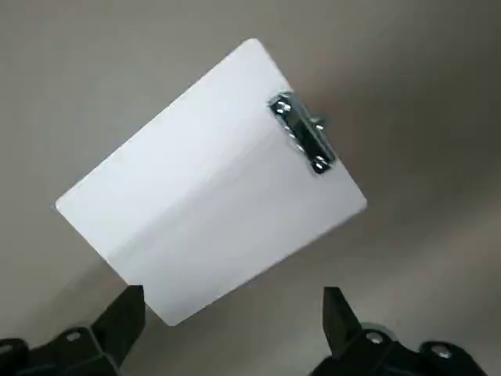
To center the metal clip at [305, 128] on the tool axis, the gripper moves 6 cm right and 10 cm up.
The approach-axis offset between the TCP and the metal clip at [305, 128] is 19 cm.
